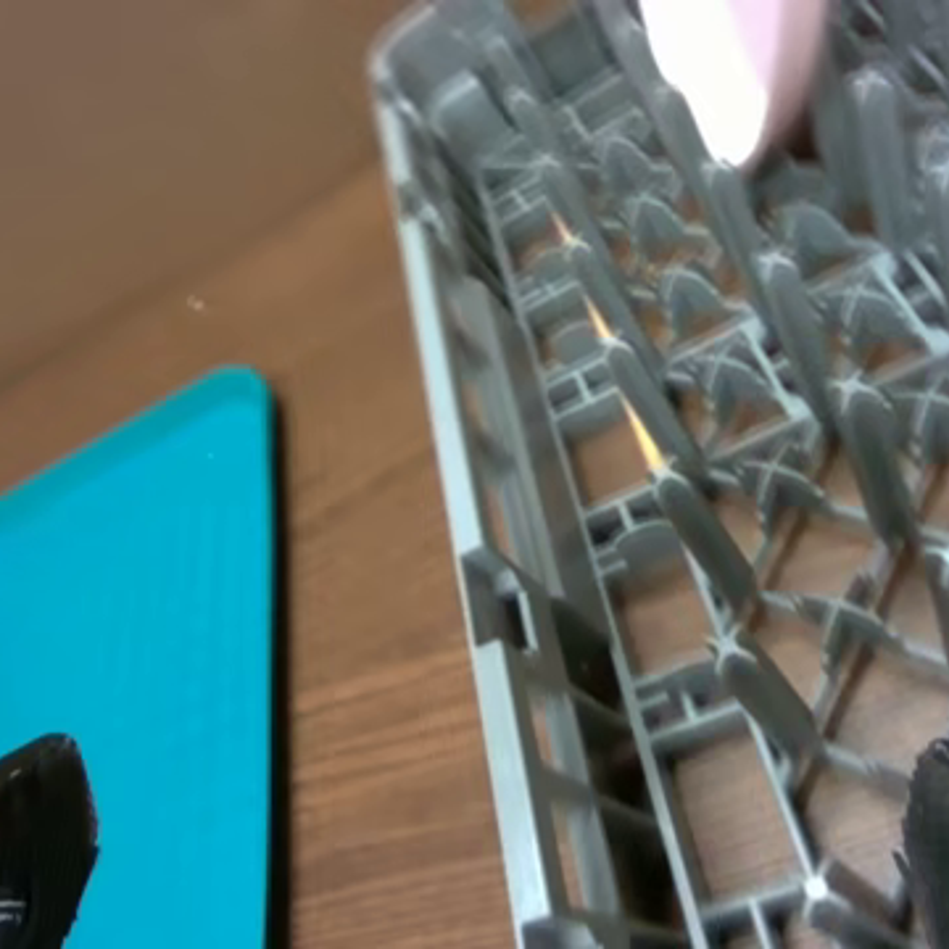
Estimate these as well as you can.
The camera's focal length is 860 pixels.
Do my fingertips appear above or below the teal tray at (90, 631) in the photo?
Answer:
The fingertips appear below the teal tray at (90, 631) in the photo.
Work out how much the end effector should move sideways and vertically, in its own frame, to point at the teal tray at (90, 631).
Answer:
Move the gripper 229 mm left and 208 mm down.
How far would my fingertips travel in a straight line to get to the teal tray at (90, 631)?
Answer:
Looks like 447 mm.
